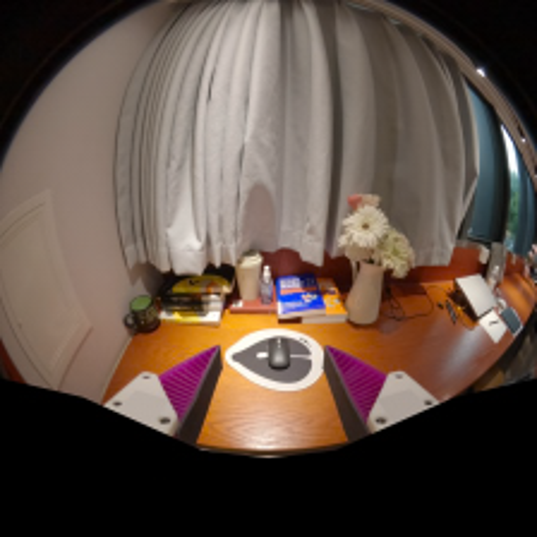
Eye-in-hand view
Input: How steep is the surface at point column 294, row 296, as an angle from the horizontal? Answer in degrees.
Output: 7 deg
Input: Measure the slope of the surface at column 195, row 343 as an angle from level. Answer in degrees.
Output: 0 deg
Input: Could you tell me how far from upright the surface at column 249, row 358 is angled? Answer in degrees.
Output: 90 deg
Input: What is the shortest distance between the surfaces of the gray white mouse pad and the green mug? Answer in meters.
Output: 0.252 meters
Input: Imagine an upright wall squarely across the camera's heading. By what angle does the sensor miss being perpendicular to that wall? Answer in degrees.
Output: 61 deg
